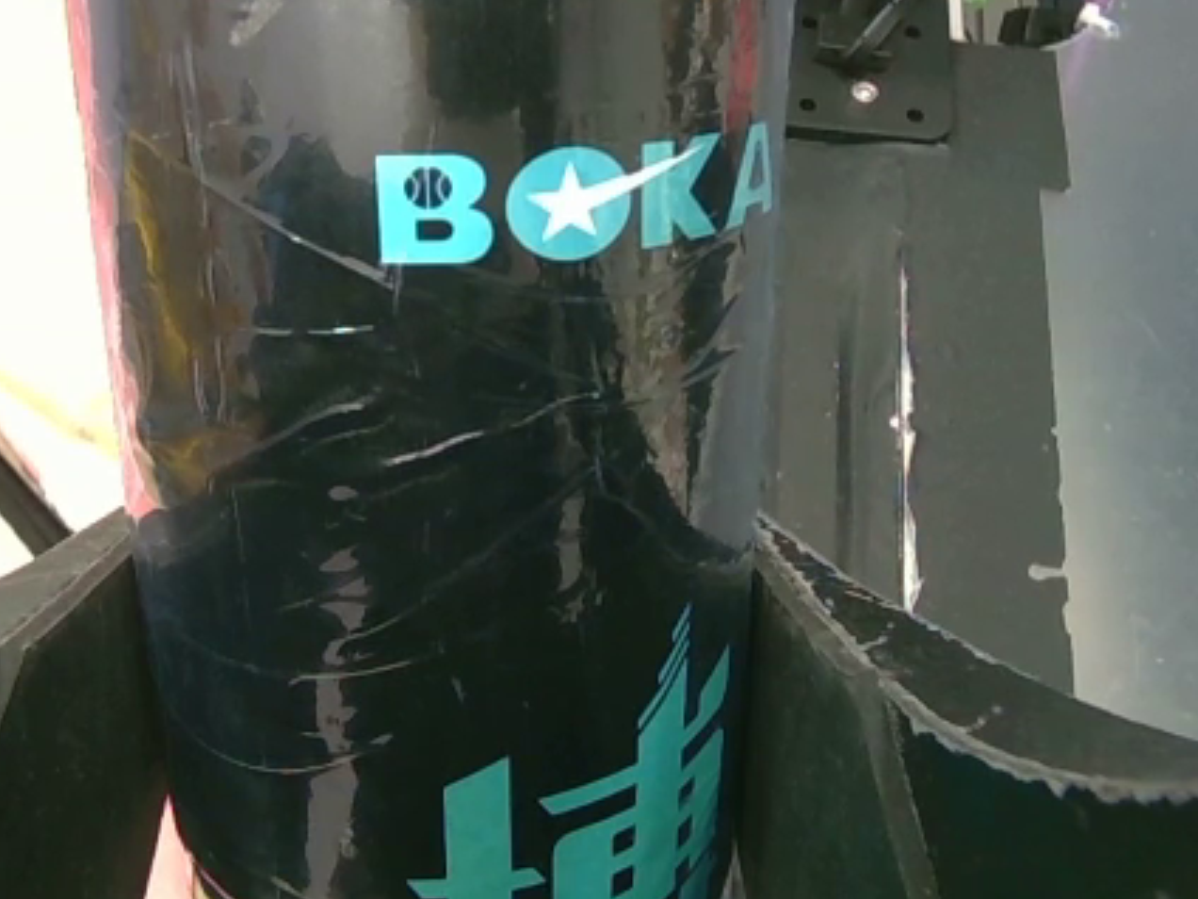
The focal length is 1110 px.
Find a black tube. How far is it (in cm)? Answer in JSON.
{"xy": [439, 210], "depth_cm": 7.7}
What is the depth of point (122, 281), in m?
0.09
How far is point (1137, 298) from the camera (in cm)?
38.4
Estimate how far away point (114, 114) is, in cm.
8.3
